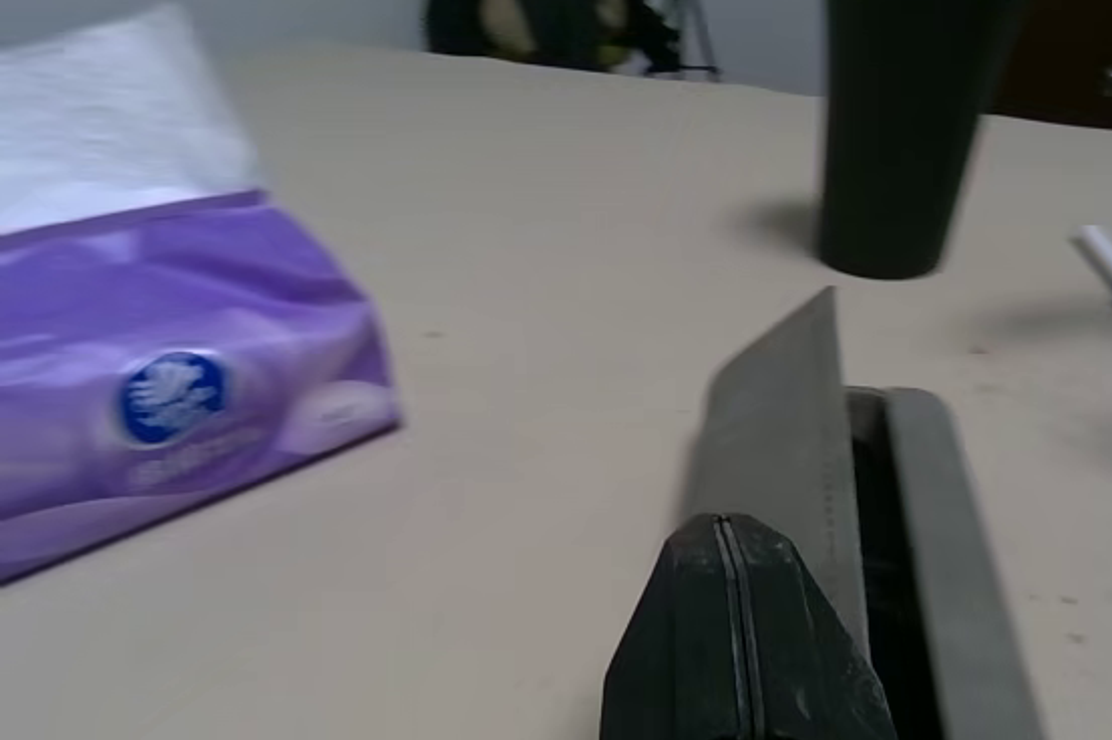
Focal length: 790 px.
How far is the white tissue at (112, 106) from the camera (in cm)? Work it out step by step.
Real size ≈ 4.8 cm
Edges: (98, 27), (130, 207)
Apparent size = √((130 − 98)² + (207 − 27)²) = 183 px
Distance = focal length × real size / apparent size = 790 × 4.8 / 183 = 20.7 cm
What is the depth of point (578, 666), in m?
0.179
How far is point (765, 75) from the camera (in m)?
2.153
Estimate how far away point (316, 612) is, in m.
0.192
